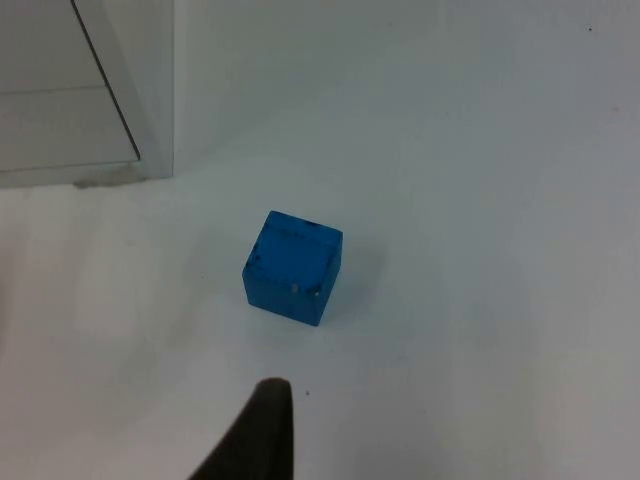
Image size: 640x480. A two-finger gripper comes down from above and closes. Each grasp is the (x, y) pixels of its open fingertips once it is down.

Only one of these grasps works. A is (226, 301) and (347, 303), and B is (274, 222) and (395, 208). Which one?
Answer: A

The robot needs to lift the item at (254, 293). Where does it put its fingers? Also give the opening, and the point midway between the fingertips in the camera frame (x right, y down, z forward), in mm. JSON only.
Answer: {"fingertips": [[245, 257], [347, 289]], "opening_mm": 73, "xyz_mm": [-15, 10, 404]}

